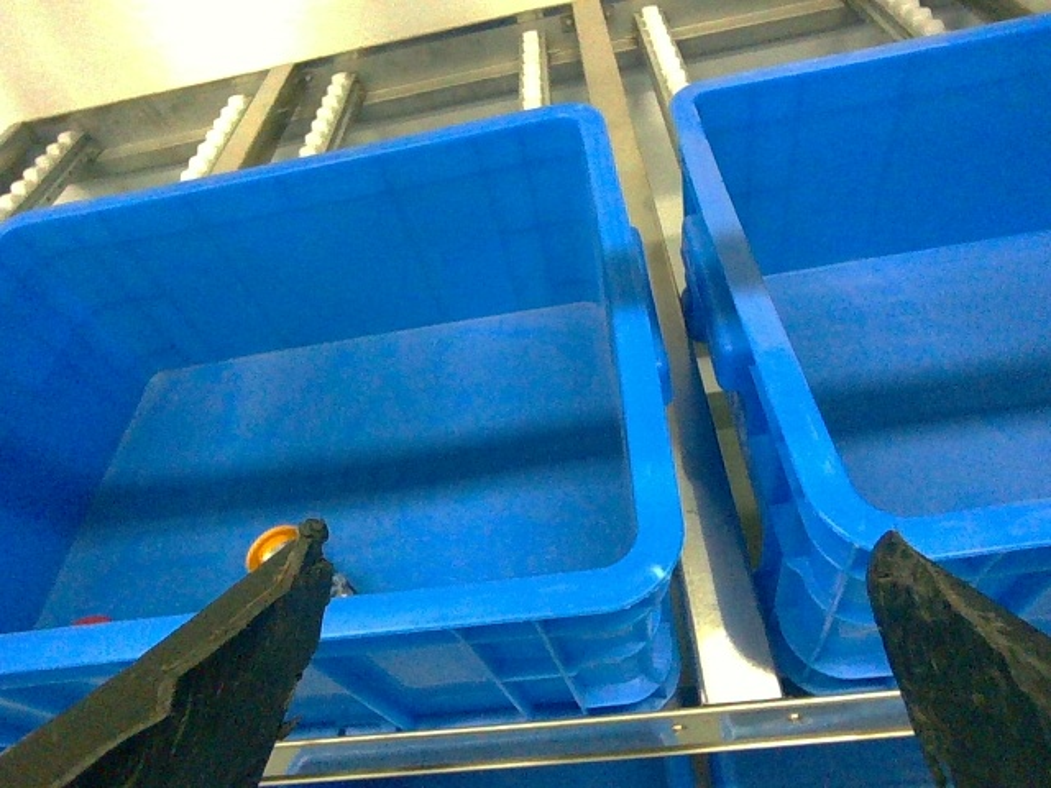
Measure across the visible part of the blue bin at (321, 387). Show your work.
Physical span ≈ 34.5 cm
Endpoints: (302, 159), (350, 732)
Span in pixels = √((350 - 302)² + (732 - 159)²) = 575 px
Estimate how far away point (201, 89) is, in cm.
101.2
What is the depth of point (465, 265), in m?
0.490
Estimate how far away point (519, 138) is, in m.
0.414
